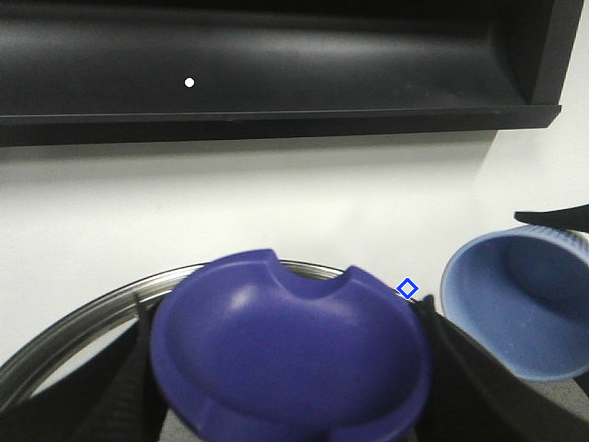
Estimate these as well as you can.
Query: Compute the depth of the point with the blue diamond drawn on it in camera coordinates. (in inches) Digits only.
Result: 21.4
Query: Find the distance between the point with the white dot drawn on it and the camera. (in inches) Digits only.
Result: 14.1
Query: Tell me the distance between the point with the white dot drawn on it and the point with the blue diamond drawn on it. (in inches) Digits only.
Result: 13.7
